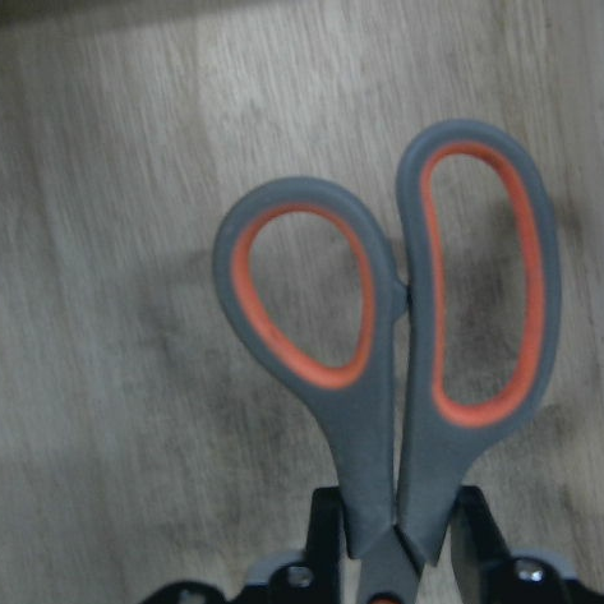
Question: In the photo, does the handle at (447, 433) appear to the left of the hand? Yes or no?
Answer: no

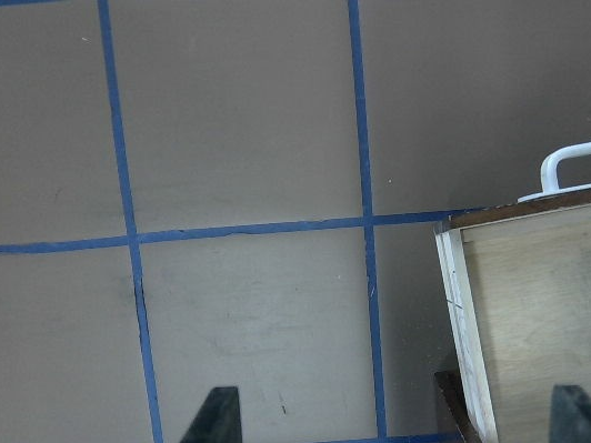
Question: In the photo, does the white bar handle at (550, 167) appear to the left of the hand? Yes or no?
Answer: no

